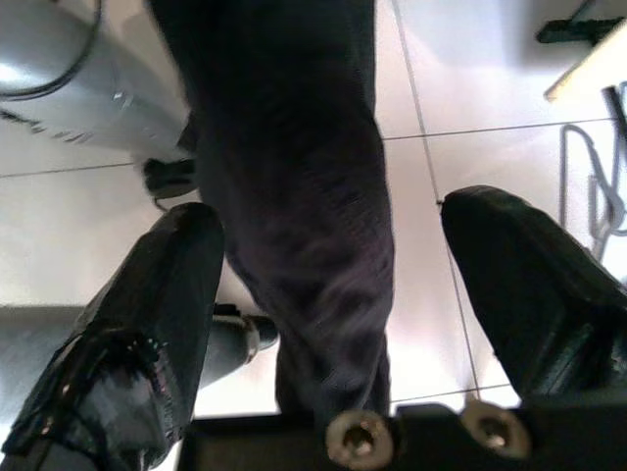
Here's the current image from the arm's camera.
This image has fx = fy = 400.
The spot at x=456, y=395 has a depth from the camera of 78.7 centimetres.
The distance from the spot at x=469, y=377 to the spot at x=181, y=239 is 84.6 centimetres.
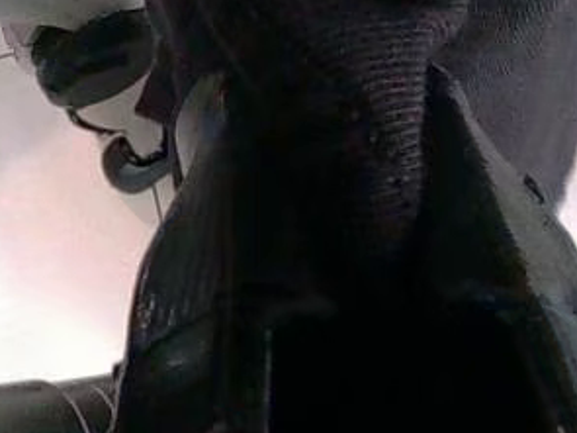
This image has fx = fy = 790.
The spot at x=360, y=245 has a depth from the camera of 6.9 centimetres.
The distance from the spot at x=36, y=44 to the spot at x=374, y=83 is 39.9 centimetres.
